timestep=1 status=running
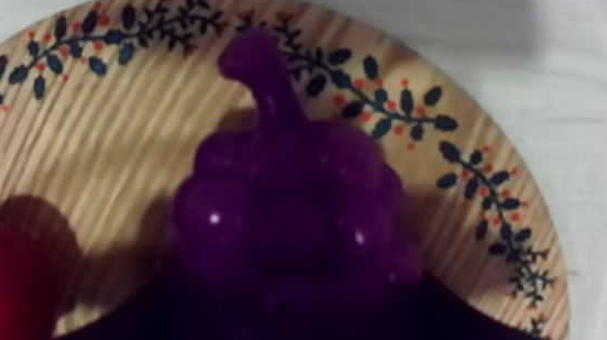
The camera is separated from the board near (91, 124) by 12.5 centimeters.
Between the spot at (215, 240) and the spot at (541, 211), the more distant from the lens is the spot at (541, 211).
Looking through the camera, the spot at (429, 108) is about 13.3 centimeters away.
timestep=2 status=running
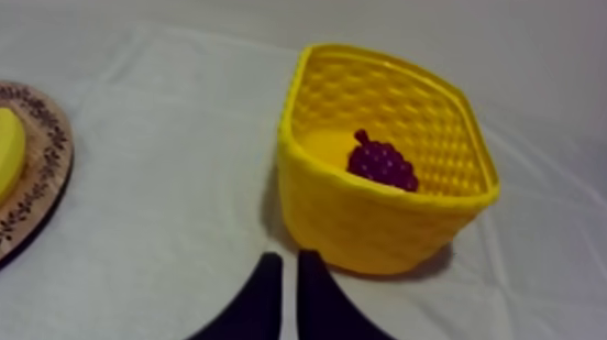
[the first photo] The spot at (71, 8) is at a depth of 11.8 centimeters.
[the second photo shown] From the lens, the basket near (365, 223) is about 29.6 centimeters away.
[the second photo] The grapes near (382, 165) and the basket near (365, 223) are 10.6 centimeters apart.
